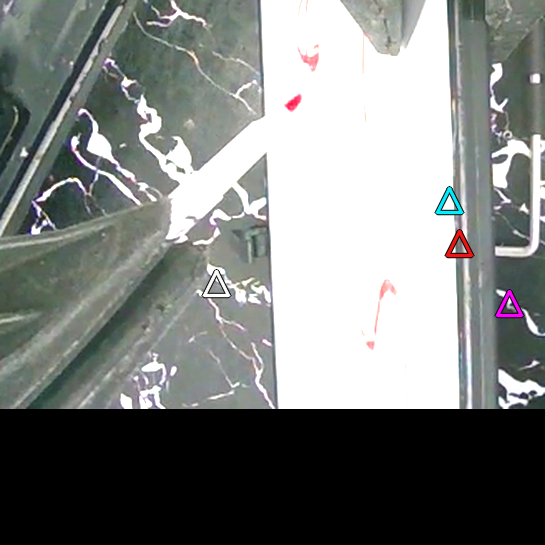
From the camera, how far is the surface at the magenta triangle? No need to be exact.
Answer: 36 centimeters
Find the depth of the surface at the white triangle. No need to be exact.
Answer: 46 centimeters
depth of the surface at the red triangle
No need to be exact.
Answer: 12 centimeters
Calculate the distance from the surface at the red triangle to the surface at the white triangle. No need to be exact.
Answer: 35 centimeters
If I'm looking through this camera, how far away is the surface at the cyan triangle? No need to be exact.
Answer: 12 centimeters
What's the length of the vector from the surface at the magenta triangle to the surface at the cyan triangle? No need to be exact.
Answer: 27 centimeters
